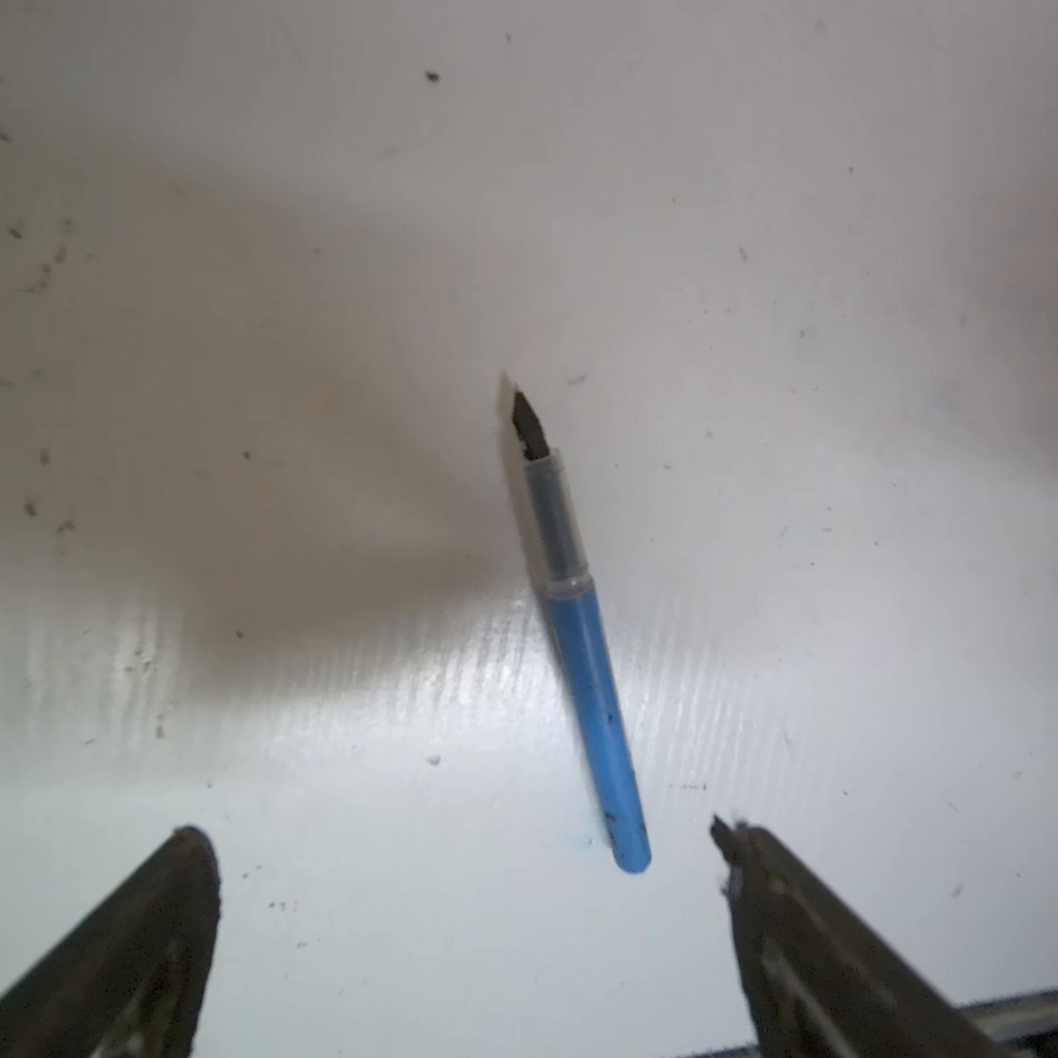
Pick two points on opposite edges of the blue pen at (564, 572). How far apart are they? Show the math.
Physical size ≈ 12.2 cm
Endpoints: (529, 405), (629, 872)
Apparent size = √((629 - 529)² + (872 - 405)²) = 478 px
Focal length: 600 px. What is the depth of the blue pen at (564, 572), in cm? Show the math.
Distance = focal length × physical size / apparent size = 600 × 12.2 / 478 = 15.3 cm
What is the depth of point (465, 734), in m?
0.146
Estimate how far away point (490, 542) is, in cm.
13.8
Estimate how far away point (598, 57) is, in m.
0.121
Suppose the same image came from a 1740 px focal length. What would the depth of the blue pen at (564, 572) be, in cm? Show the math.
Distance = focal length × physical size / apparent size = 1740 × 12.2 / 478 = 44.4 cm
